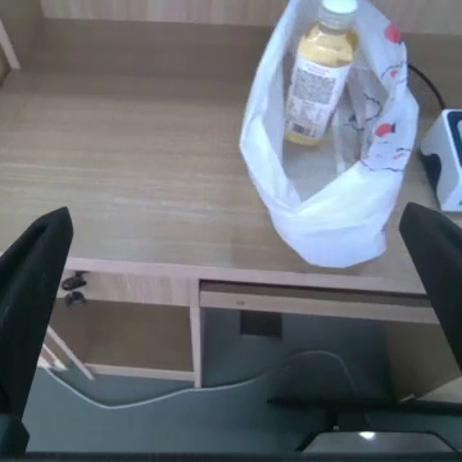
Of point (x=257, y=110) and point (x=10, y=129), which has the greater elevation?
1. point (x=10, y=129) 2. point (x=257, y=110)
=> 2.
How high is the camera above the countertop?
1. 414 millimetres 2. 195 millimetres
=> 1.
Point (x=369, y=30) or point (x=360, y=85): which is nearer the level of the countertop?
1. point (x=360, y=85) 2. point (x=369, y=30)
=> 1.
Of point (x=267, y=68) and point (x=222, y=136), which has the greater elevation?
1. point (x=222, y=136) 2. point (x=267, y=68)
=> 2.
